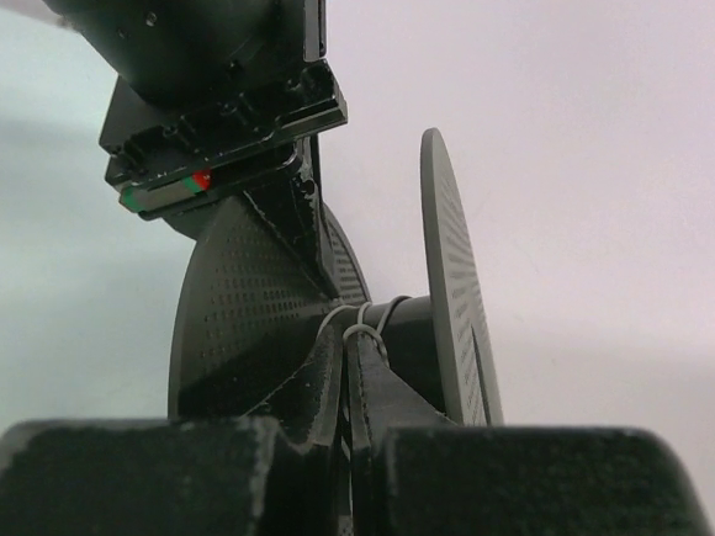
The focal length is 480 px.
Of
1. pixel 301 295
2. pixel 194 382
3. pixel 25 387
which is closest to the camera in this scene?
pixel 194 382

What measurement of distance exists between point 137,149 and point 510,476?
159 millimetres

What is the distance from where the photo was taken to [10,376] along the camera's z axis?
304mm

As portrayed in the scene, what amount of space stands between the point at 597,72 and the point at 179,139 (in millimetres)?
390

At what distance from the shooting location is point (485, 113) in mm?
453

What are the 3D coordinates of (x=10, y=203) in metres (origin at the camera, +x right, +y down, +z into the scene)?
(-0.278, -0.051, 0.379)

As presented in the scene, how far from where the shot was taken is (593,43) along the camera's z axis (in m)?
0.412

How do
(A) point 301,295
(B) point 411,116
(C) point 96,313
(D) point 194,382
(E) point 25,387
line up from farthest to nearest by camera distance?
(B) point 411,116 → (C) point 96,313 → (E) point 25,387 → (A) point 301,295 → (D) point 194,382

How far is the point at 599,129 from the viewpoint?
1.377ft

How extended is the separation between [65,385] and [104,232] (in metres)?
0.160

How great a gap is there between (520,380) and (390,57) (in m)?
0.344

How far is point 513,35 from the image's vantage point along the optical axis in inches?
17.12

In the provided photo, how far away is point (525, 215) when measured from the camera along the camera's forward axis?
453 millimetres

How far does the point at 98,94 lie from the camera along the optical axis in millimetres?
548

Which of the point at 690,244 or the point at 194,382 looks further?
the point at 690,244

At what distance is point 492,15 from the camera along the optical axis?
44.0cm

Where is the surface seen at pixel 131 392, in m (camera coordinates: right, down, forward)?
(-0.175, 0.096, 0.365)

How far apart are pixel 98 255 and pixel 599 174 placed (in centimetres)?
44.5

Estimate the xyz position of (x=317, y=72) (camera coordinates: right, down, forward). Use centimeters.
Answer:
(-1.2, -5.7, 14.2)

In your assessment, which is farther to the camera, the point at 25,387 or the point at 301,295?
the point at 25,387

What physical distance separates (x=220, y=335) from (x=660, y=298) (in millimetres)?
409

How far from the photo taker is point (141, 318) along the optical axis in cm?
41.3

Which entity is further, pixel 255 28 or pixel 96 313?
pixel 96 313
